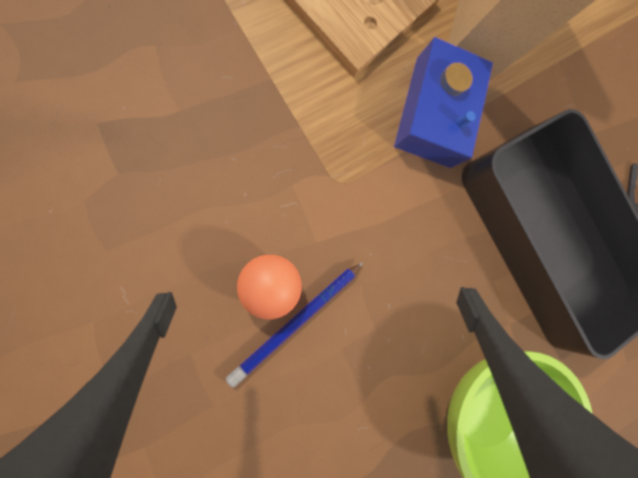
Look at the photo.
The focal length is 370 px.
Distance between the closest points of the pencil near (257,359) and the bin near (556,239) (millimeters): 97 millimetres
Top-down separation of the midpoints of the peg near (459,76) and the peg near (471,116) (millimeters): 28 millimetres
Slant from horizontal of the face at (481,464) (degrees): 50 degrees
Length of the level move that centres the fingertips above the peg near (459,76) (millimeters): 175 millimetres
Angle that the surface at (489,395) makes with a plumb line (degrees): 90 degrees
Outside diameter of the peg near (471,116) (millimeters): 6 millimetres
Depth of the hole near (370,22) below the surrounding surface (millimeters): 4 millimetres
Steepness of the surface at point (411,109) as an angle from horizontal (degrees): 90 degrees
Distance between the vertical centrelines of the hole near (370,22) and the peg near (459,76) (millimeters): 69 millimetres
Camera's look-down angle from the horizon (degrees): 77 degrees
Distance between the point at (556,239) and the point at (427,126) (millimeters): 139 millimetres
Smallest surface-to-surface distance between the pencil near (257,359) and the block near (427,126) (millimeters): 86 millimetres
